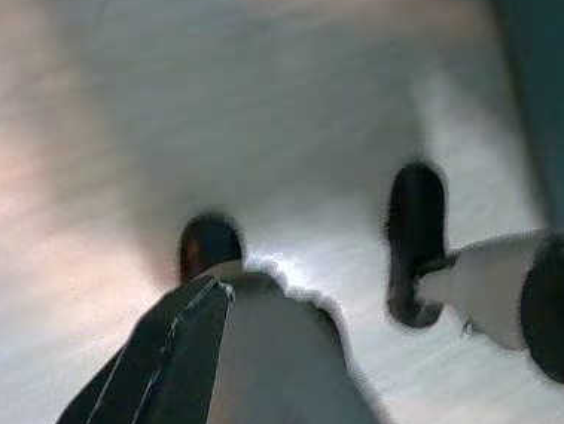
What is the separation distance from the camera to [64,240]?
62.9 centimetres

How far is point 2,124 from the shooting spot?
2.010 feet

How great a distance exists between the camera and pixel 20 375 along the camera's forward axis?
636mm

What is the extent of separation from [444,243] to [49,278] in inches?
16.00

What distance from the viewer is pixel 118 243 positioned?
63.9 cm

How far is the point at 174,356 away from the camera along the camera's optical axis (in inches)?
3.38

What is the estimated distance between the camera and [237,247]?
0.63 metres

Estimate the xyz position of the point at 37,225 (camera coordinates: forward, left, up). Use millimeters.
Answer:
(623, 234, -12)

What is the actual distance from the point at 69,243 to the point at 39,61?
17.8 cm

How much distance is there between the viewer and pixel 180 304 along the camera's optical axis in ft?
0.32

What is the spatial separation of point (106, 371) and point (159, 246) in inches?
22.58

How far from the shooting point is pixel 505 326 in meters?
0.42

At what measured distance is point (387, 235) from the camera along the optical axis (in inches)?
27.01

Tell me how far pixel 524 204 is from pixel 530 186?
23 mm

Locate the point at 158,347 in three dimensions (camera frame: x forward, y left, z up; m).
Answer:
(0.086, 0.017, -0.018)

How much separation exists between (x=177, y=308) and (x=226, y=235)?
53.7 centimetres

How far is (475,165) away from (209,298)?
0.65 m

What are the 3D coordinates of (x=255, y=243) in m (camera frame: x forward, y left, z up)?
(0.665, 0.028, -0.033)
